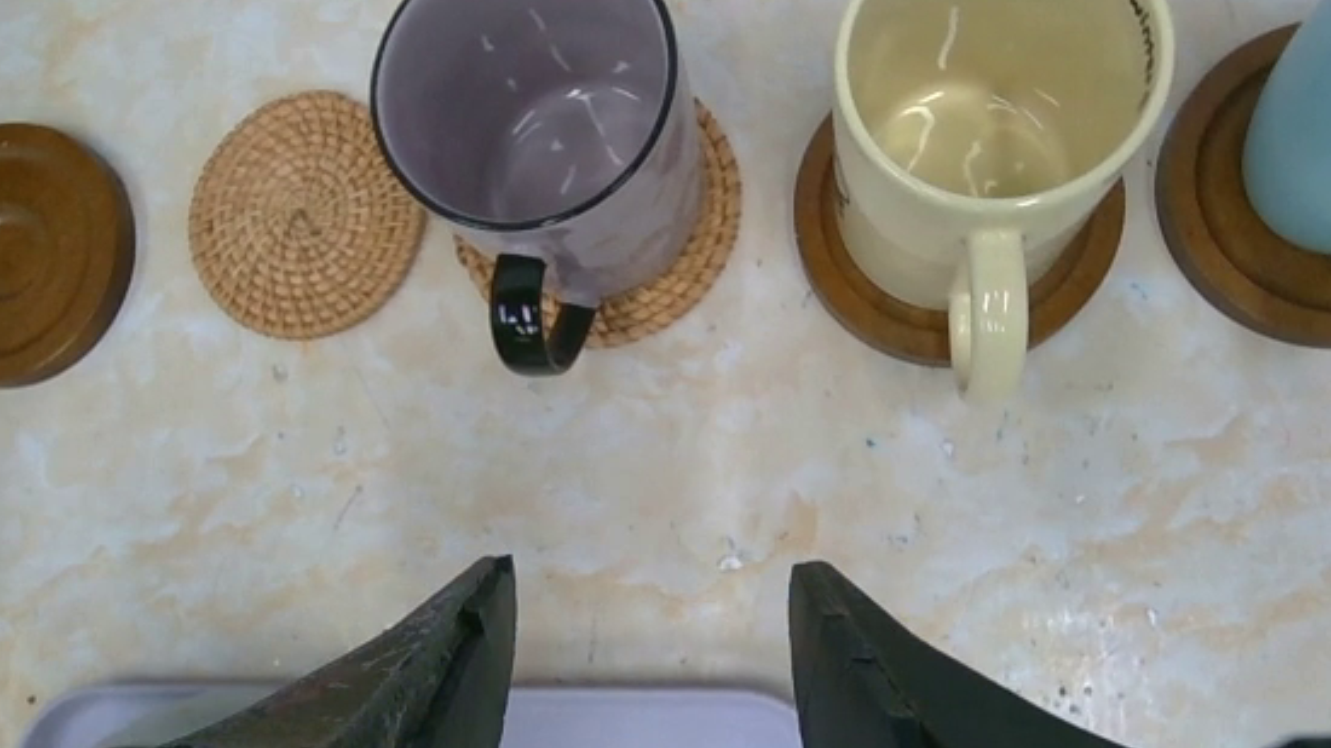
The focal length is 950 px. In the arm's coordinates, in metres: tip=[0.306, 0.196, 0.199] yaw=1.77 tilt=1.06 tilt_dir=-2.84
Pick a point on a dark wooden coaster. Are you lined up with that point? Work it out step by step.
Dark wooden coaster: at (1288, 291)
Where the gripper would land if lowered vertically: (758, 608)
Gap right in the picture ≈ 0.173 m
Gap up in the picture ≈ 0.100 m
Picture right, in the arm's axes = (cos(yaw), sin(yaw)) = (cos(1.77), sin(1.77)) = (-0.198, 0.980)
Picture up, in the arm's axes = (-sin(yaw), cos(yaw)) = (-0.980, -0.198)
Move = gap right × picture right + gap up × picture up = 0.173 × (-0.198, 0.980) + 0.100 × (-0.980, -0.198) = (-0.132, 0.150) m
Goal = tip + move = (0.306, 0.196) + (-0.132, 0.150) = (0.174, 0.346) m
Length of the move = √((-0.132)² + 0.150²) = 0.200 m
Lined up (within 0.02 m)? 0.200 ≥ 0.02, so no
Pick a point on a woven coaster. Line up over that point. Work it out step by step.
Woven coaster: at (303, 223)
Where the gripper would land if lowered vertically: (758, 608)
Gap right in the picture ≈ -0.172 m
Gap up in the picture ≈ 0.146 m
Picture right, in the arm's axes = (cos(yaw), sin(yaw)) = (cos(1.77), sin(1.77)) = (-0.198, 0.980)
Picture up, in the arm's axes = (-sin(yaw), cos(yaw)) = (-0.980, -0.198)
Move = gap right × picture right + gap up × picture up = -0.172 × (-0.198, 0.980) + 0.146 × (-0.980, -0.198) = (-0.109, -0.197) m
Goal = tip + move = (0.306, 0.196) + (-0.109, -0.197) = (0.197, -0.001) m
Length of the move = √((-0.109)² + (-0.197)²) = 0.225 m
Lined up before the move (within 0.02 m)? 0.225 ≥ 0.02, so no
